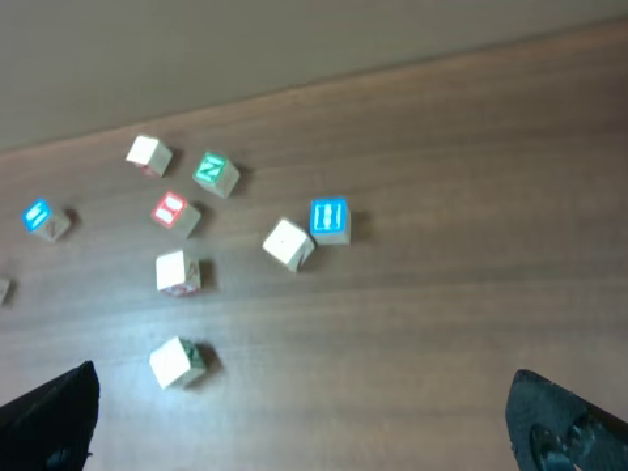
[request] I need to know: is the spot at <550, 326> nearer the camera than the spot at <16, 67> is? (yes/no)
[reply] yes
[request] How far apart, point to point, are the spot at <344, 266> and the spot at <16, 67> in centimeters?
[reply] 38.9 centimetres
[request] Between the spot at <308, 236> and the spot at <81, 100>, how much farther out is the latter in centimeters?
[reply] 7.6 centimetres
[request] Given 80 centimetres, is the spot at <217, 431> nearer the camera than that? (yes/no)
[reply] yes
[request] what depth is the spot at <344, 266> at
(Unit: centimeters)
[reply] 37.8 centimetres
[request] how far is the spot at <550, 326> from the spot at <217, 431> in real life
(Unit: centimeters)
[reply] 27.7 centimetres
